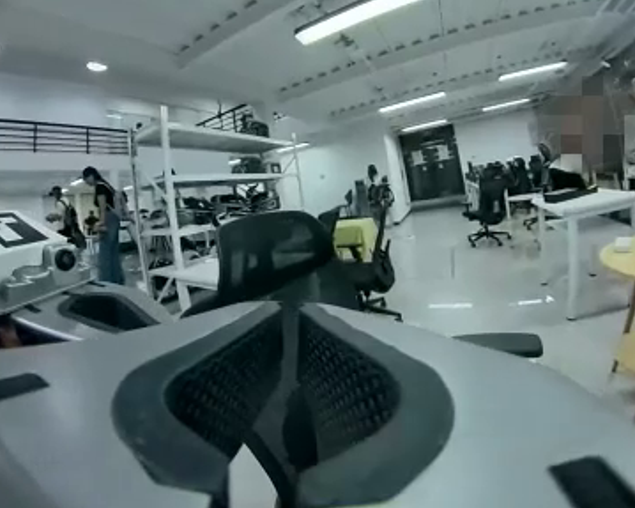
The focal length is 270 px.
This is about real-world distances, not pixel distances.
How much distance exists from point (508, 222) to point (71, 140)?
1086.4 cm

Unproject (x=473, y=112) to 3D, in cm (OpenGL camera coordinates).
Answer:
(360.7, 293.0, -502.3)

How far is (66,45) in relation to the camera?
1273 millimetres

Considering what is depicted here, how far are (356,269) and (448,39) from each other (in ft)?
10.636

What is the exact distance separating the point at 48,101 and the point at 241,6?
283.50 inches

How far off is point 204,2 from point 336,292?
2571 millimetres

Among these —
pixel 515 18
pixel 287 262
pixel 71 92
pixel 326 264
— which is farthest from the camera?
pixel 71 92

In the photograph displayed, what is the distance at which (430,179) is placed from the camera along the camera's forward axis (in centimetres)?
594.2

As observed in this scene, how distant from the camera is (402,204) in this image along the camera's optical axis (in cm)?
600.2

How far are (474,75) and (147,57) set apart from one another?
5651mm

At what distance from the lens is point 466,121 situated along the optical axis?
5198 millimetres

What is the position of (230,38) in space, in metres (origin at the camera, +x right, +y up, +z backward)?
(-0.811, 1.999, -1.881)

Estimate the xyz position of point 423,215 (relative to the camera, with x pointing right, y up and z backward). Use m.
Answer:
(2.669, 0.883, -6.535)

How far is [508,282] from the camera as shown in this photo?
2.583 meters

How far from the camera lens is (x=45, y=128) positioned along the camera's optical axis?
14.901 ft

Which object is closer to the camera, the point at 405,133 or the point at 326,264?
the point at 326,264

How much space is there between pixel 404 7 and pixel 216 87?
2552mm

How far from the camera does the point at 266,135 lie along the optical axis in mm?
3114

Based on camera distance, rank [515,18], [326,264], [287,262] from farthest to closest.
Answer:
[515,18] > [326,264] > [287,262]

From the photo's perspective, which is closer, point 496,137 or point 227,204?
point 227,204

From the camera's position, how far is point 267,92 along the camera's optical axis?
369.1cm

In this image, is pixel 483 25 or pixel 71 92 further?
pixel 71 92

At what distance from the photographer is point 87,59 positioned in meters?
1.543
